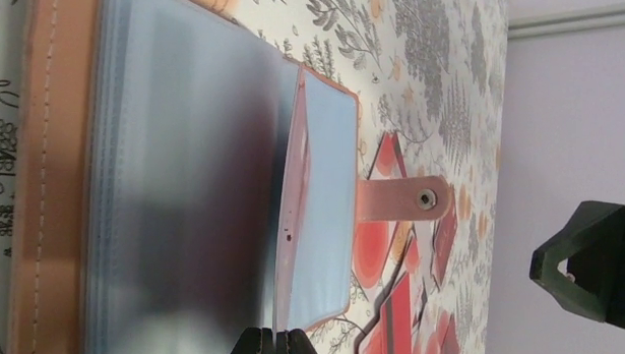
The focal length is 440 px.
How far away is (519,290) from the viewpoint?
29.89 inches

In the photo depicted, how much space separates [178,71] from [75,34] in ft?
0.075

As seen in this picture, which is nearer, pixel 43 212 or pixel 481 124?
pixel 43 212

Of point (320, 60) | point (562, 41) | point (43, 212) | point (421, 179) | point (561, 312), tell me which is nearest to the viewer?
point (43, 212)

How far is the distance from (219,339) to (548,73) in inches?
33.23

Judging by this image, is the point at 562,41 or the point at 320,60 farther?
the point at 562,41

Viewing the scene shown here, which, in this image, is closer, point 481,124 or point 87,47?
point 87,47

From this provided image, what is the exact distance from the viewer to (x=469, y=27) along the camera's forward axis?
48.4cm

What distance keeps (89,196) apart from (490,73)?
0.639 metres

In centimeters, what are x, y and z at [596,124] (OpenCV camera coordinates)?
(45.5, -8.3, 75.9)

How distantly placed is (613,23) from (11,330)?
36.37 inches

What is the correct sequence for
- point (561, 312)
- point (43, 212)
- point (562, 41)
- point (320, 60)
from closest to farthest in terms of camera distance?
point (43, 212), point (320, 60), point (561, 312), point (562, 41)

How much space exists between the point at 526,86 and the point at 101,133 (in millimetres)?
857

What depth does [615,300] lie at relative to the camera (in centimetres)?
26.2

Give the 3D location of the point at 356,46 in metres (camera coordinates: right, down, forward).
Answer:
(0.021, -0.064, 0.224)

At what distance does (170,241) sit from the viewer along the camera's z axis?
9.9cm

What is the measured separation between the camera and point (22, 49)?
80 millimetres

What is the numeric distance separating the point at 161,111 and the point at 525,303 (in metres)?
0.793

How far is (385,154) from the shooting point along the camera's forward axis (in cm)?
26.2

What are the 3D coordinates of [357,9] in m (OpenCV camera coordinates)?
(0.021, -0.082, 0.222)

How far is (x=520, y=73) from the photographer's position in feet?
2.717

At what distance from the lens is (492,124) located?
673mm

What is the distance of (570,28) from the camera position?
80.2 cm
